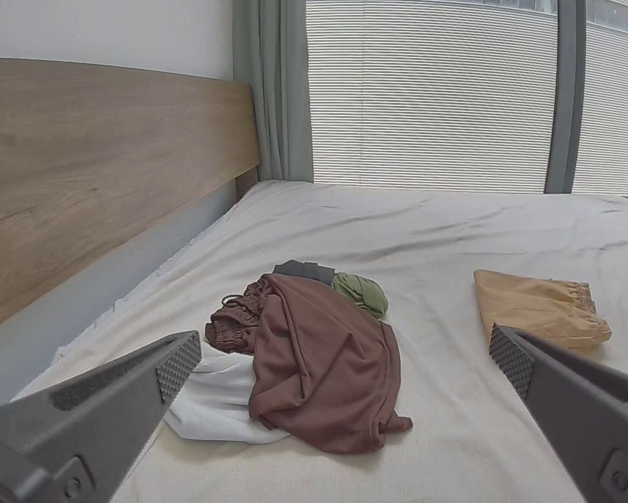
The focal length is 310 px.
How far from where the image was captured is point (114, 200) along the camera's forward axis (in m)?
0.611

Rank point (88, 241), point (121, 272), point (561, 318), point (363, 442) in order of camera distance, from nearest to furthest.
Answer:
point (363, 442)
point (561, 318)
point (88, 241)
point (121, 272)

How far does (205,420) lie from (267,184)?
46.75 inches

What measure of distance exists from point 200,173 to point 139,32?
46.5 cm

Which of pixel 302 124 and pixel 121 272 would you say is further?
pixel 302 124

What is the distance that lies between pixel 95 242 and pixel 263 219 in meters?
0.546

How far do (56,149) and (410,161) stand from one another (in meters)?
1.432

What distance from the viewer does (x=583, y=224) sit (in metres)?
0.930

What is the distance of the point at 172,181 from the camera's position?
812 millimetres

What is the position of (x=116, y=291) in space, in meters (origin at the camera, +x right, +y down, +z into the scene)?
(-0.446, 0.107, 0.658)

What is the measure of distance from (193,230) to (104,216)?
0.393 meters

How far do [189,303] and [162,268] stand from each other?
18.8 centimetres

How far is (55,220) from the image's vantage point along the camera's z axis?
0.466 m

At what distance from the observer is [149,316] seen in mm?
568

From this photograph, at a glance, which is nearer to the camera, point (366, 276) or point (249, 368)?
point (249, 368)

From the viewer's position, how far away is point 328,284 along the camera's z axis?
0.626m

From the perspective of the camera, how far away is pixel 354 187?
4.637 ft

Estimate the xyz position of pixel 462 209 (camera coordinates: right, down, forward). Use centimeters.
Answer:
(57.8, -14.6, 112.7)

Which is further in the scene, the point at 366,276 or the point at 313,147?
the point at 313,147

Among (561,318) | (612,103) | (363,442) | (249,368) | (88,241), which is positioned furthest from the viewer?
(612,103)

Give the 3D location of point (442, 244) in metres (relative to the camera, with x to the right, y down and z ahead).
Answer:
(0.370, -0.012, 0.861)

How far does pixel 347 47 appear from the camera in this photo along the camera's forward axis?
4.183 ft

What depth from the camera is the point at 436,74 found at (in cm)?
127.0
